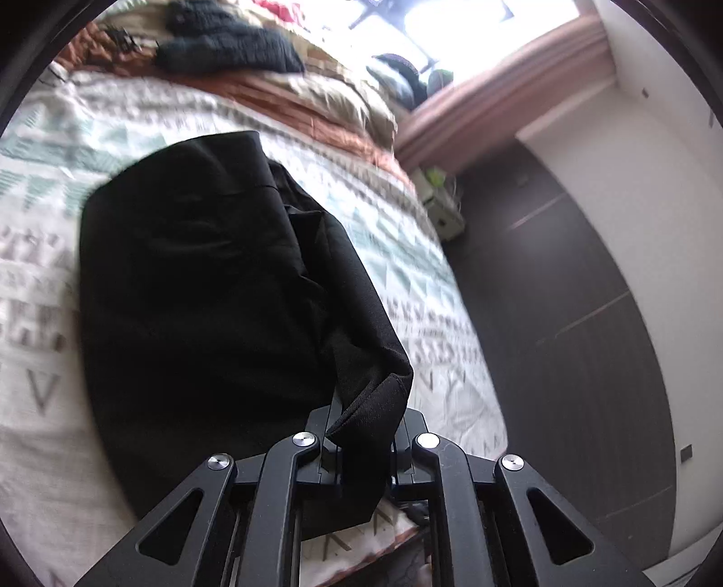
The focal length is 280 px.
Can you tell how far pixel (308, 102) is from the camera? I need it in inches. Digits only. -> 26.1
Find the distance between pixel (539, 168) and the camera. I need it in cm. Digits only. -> 137.9
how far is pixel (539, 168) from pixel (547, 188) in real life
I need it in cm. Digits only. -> 17.1
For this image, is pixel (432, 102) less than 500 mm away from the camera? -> no
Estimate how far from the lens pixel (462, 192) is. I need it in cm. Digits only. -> 170.3
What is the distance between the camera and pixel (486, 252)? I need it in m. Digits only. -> 1.597
